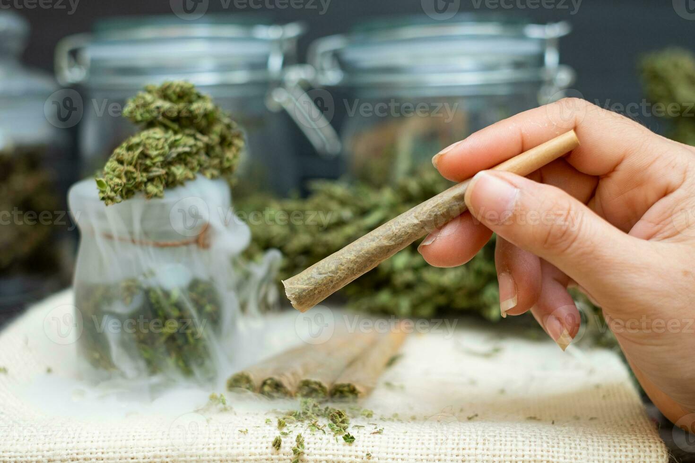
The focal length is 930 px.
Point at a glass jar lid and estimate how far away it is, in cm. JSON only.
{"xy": [438, 53], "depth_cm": 44.4}
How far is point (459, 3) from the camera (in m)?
0.540
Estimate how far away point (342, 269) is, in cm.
30.7
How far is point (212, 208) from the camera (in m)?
0.343
